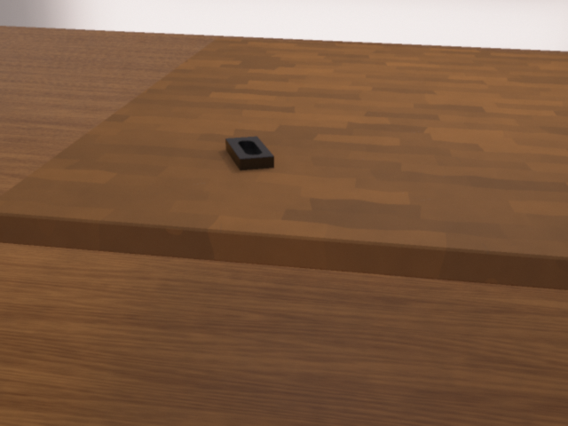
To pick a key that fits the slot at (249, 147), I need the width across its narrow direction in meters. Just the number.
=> 0.02
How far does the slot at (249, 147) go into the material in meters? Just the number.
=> 0.01
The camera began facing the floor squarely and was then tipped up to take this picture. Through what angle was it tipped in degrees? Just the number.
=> 66
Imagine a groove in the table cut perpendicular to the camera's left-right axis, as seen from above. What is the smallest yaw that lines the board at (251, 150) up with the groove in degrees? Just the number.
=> 17
